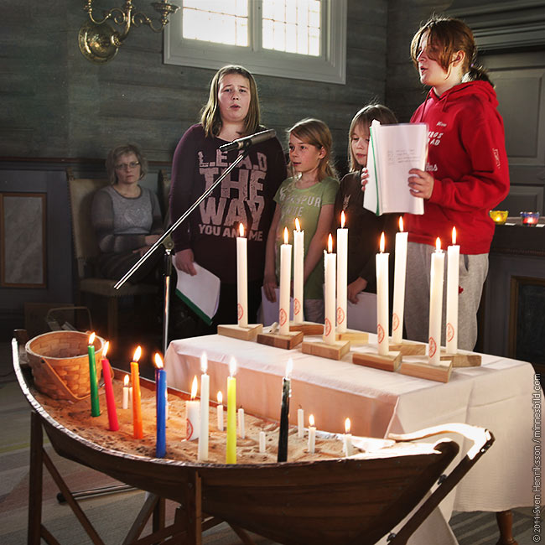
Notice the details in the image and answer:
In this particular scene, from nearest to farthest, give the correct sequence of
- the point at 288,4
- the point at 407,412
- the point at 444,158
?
the point at 407,412 < the point at 444,158 < the point at 288,4

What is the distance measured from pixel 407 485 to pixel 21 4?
4492 mm

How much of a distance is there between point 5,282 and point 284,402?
4050 mm

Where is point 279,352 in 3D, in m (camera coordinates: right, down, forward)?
(0.02, 0.20, 1.81)

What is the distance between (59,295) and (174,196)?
7.14 ft

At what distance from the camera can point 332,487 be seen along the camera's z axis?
1.09 meters

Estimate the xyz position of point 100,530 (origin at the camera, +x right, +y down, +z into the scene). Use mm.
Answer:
(-520, 778, 2170)

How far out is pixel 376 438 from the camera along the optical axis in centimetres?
147

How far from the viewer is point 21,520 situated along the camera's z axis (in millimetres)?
2227

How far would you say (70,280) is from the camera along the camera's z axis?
4918mm

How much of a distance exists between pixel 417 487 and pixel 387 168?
1129 mm

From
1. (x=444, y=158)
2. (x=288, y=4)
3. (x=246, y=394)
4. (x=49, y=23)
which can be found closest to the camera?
(x=246, y=394)

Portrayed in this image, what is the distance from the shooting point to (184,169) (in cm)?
306

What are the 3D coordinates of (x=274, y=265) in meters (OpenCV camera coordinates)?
(0.01, -0.03, 3.06)

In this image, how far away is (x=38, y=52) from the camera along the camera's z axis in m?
4.70

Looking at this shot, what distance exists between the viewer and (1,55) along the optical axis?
464cm

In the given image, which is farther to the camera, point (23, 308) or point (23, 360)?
point (23, 308)

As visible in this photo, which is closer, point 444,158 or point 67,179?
point 444,158

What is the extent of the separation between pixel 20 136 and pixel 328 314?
3645 millimetres

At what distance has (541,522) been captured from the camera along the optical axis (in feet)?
7.26

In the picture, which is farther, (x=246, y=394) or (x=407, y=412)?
(x=246, y=394)

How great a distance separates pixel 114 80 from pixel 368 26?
8.10 ft

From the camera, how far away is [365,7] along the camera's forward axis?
20.5 ft
